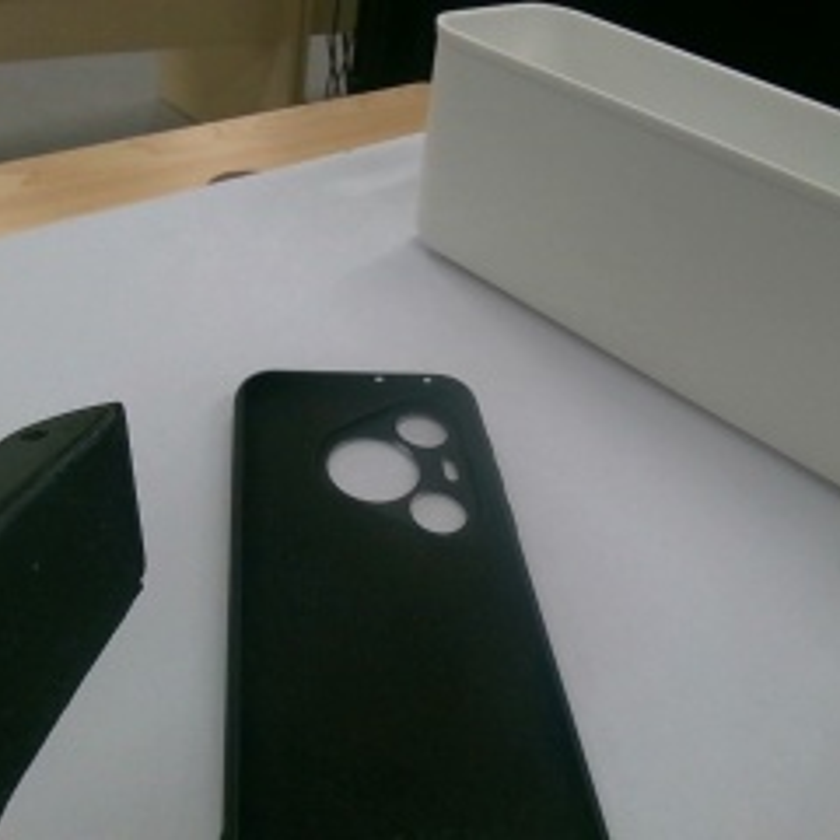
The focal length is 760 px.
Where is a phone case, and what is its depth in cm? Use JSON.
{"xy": [397, 712], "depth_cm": 17.6}
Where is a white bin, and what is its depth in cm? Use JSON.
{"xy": [817, 271], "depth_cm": 23.7}
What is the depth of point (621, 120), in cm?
25.6
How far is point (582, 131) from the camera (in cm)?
26.7
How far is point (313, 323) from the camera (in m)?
0.29
